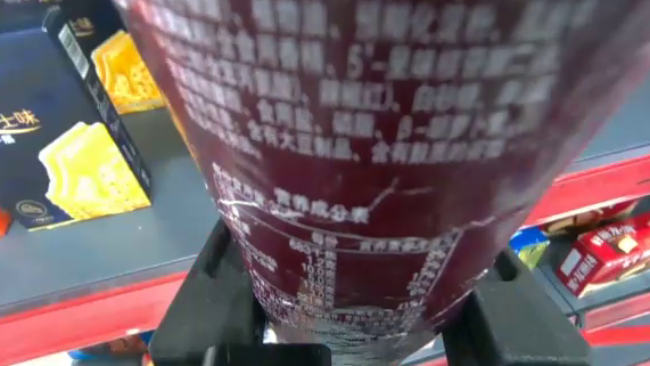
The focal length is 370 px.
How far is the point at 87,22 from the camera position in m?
0.345

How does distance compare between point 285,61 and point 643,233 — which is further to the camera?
point 643,233

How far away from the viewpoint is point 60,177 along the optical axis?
276mm

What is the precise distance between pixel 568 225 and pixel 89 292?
2.624 ft

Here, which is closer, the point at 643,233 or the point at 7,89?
the point at 7,89

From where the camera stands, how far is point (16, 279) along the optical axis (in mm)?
278

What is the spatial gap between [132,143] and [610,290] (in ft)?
2.728

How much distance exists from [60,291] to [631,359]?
1.141 metres

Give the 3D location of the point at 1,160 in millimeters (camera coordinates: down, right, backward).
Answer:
(-16, -226, -255)

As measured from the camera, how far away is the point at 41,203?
0.289 meters

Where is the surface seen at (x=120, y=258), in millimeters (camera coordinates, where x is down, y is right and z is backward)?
(58, -159, -287)

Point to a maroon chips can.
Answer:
(384, 147)

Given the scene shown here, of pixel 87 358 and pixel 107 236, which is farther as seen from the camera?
pixel 87 358

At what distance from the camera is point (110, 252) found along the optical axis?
291 mm

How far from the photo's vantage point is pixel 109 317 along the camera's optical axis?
0.275 metres

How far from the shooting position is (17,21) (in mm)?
213

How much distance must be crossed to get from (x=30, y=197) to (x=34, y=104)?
0.290 ft

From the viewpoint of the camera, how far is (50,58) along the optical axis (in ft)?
0.724
